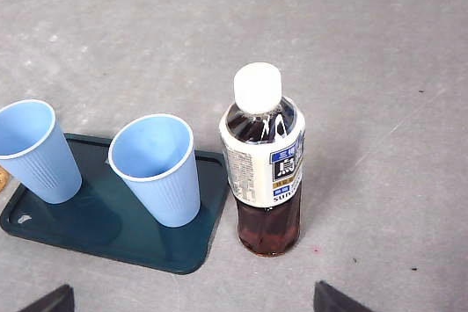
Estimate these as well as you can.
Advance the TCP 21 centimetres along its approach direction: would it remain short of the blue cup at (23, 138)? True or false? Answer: True
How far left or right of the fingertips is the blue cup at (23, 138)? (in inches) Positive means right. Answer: -7.8
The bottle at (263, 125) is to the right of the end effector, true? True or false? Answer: True
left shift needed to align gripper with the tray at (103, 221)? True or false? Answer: True
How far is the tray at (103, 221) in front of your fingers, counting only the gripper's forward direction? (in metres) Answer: 0.322
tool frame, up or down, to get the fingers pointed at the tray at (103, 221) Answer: down
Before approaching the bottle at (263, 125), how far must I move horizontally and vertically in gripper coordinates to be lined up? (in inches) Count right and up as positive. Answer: [1.9, 0.9]
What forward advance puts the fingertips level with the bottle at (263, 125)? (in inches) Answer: 6.6
